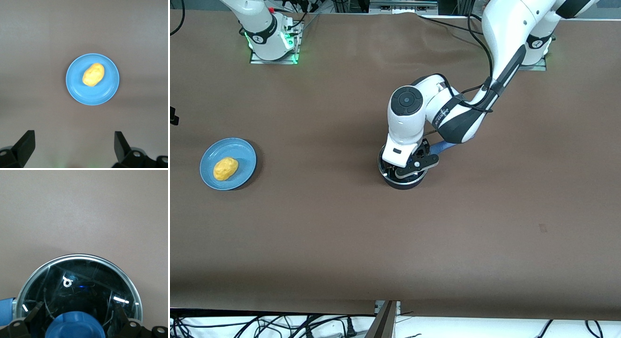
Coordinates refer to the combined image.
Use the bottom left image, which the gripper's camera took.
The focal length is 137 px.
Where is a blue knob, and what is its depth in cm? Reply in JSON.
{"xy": [76, 324], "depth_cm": 13.5}
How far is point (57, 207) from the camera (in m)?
0.259
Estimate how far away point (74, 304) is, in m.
0.175
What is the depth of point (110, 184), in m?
0.257
